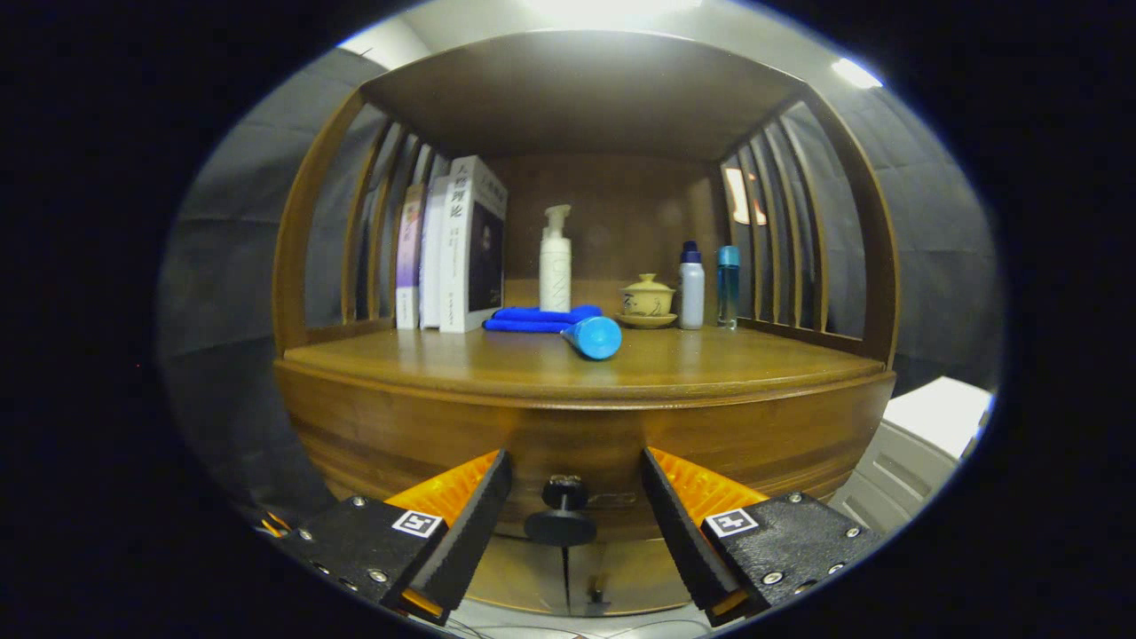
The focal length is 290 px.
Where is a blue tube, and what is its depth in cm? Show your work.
Pixel: (593, 335)
Endpoints: (577, 353), (613, 320)
Size in the image = sqrt((613 - 577)^2 + (353 - 320)^2) = 49 px
Real size: about 3.8 cm
Depth = focal length * real size / size in the image = 290 * 3.8 / 49 = 22.5 cm
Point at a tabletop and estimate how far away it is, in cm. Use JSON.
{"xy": [692, 359], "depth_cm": 20.7}
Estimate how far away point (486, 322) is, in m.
0.357
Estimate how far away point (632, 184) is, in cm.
46.0
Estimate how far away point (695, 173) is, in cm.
44.6
